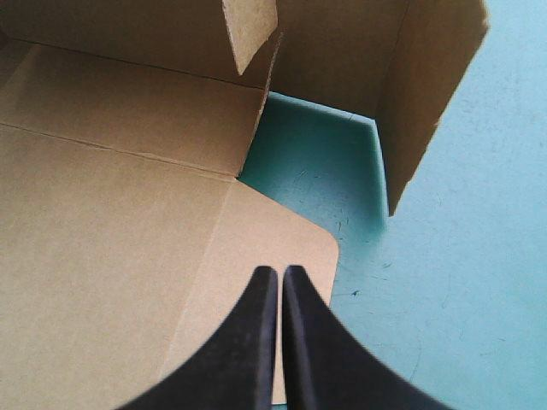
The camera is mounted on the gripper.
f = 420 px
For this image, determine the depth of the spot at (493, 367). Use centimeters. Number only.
28.4
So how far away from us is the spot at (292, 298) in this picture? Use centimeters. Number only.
9.8
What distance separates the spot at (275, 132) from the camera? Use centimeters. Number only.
37.9
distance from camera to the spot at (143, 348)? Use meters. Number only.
0.288
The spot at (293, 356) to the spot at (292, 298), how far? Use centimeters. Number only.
1.7
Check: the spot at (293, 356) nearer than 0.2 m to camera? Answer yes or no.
Yes
